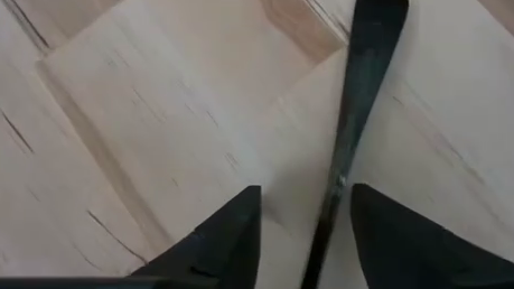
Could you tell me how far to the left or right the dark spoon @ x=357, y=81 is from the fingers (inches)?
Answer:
right 0.5 in
